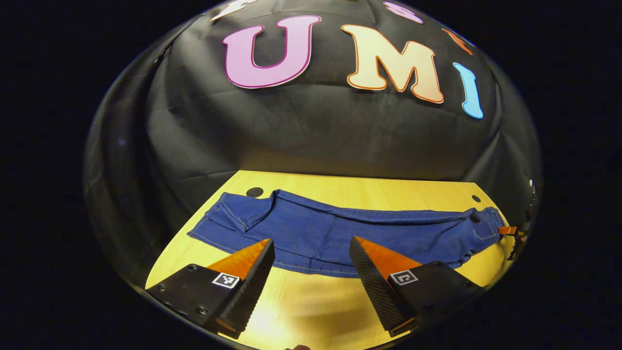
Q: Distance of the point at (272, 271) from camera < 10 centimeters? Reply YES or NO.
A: NO
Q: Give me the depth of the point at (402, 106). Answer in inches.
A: 14.0 inches
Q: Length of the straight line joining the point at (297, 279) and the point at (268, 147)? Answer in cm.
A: 43.8 centimeters
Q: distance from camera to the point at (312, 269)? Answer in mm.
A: 232 millimeters
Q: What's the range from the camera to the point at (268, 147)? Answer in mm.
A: 494 millimeters
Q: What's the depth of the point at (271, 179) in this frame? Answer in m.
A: 0.531 meters
